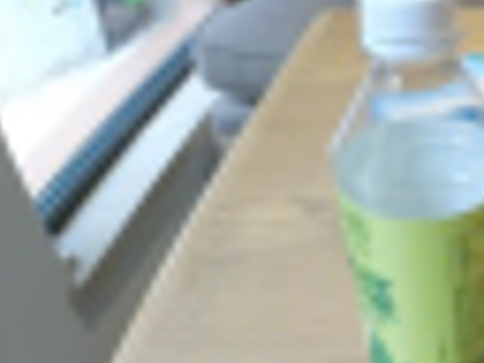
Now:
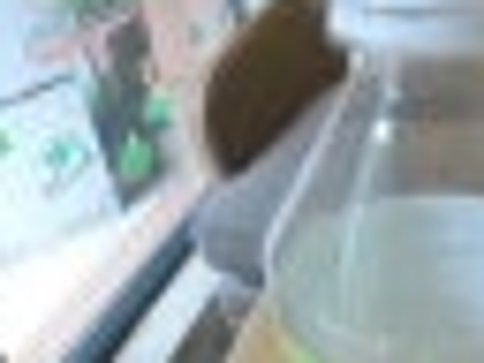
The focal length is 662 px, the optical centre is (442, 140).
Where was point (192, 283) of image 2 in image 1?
[188, 102]
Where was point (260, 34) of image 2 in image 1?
out of view
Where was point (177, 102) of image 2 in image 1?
out of view
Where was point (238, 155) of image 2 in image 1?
out of view
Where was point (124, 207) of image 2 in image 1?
[126, 32]
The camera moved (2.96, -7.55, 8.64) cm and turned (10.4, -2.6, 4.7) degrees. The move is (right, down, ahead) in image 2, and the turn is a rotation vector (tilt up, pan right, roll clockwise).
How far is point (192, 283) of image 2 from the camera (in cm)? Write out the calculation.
In image 1: (188, 102)
Lens distortion: too large to triangulate
Depth ~ 129.7 cm
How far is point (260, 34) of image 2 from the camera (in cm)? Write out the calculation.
In image 1: out of view, so can't triangulate
Depth ~ 135.0 cm
